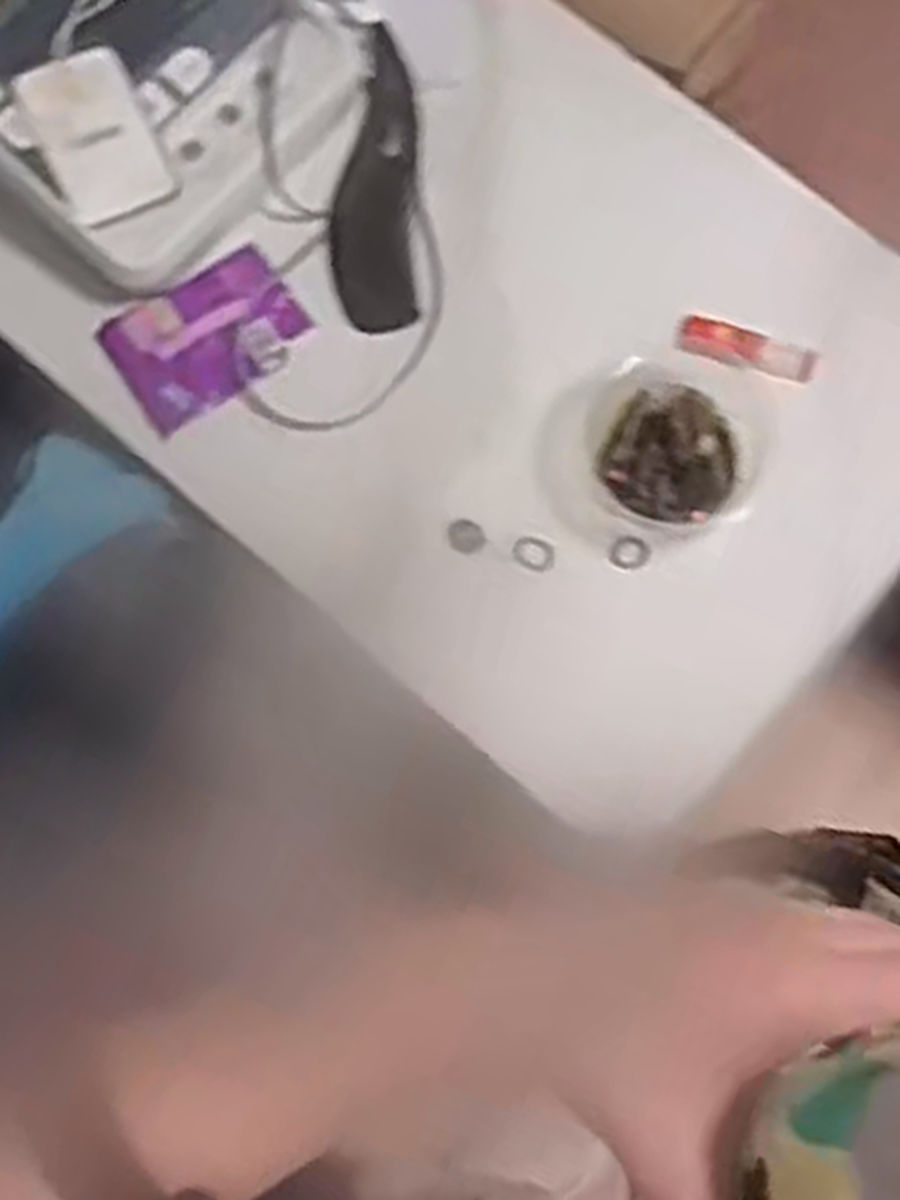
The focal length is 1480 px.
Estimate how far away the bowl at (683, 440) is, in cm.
84.3
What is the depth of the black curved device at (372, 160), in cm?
90.2
